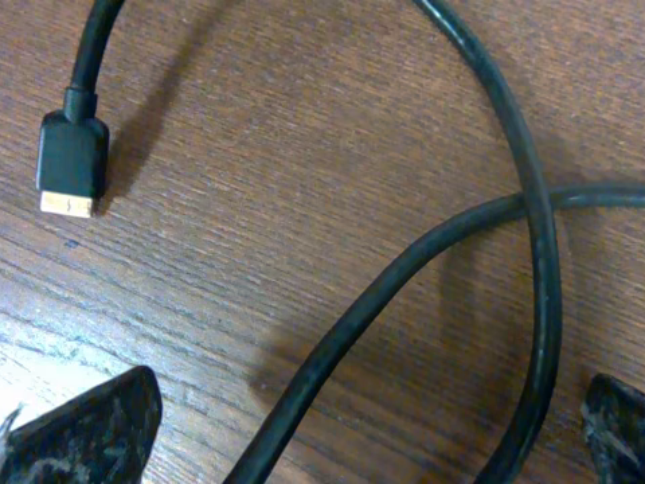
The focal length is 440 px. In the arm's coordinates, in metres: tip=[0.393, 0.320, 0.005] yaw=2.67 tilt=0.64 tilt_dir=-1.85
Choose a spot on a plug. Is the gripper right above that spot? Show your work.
Plug: at (75, 135)
Spot straight below the gripper: (382, 391)
Offset right in the picture ≈ -0.084 m
Offset up in the picture ≈ 0.067 m
Picture right, in the arm's axes = (cos(yaw), sin(yaw)) = (cos(2.67), sin(2.67)) = (-0.891, 0.454)
Picture up, in the arm's axes = (-sin(yaw), cos(yaw)) = (-0.454, -0.891)
Move = offset right × picture right + offset up × picture up = -0.084 × (-0.891, 0.454) + 0.067 × (-0.454, -0.891) = (0.044, -0.098) m
Goal = tip + move = (0.393, 0.320) + (0.044, -0.098) = (0.437, 0.222) m
Length of the move = √(0.044² + (-0.098)²) = 0.107 m
Lined up (within 0.02 m)? 0.107 ≥ 0.02, so no
